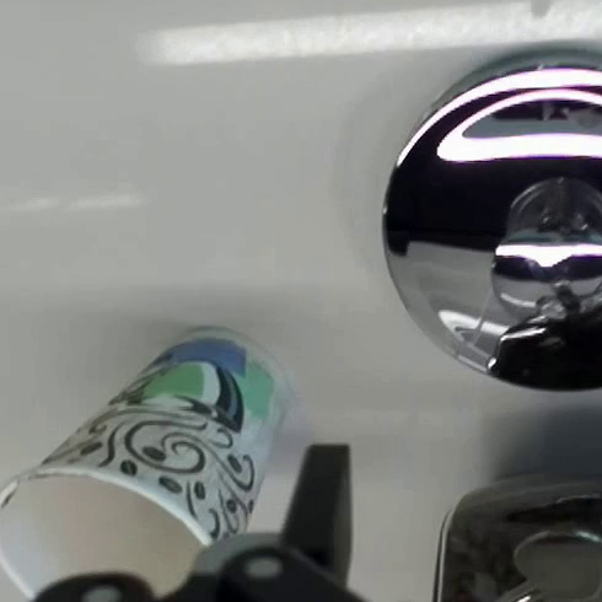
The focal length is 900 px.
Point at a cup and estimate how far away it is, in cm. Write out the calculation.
Pixel: (181, 436)
Endpoints: (24, 592), (281, 376)
Span in the image = √((281 − 24)² + (592 − 376)²) = 336 px
True span ≈ 13.1 cm
Depth = focal length × true span ÷ span in the image = 900 × 13.1 ÷ 336 = 35.1 cm
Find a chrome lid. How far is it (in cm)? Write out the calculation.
Pixel: (563, 199)
Endpoints: (562, 55), (562, 388)
Span in the image = 388 − 55 = 333 px
True span ≈ 12.7 cm
Depth = focal length × true span ÷ span in the image = 900 × 12.7 ÷ 333 = 34.3 cm
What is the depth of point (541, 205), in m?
0.317
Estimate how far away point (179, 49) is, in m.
0.327
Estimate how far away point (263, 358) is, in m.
0.394
